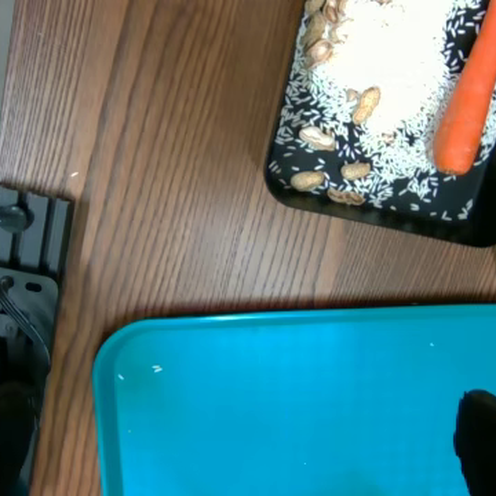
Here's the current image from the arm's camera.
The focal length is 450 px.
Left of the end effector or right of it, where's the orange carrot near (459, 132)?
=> right
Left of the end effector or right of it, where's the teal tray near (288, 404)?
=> right
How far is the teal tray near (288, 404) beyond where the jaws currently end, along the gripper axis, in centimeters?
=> 21.1
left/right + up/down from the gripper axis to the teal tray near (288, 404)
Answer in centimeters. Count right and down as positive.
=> 3.6, 21.1
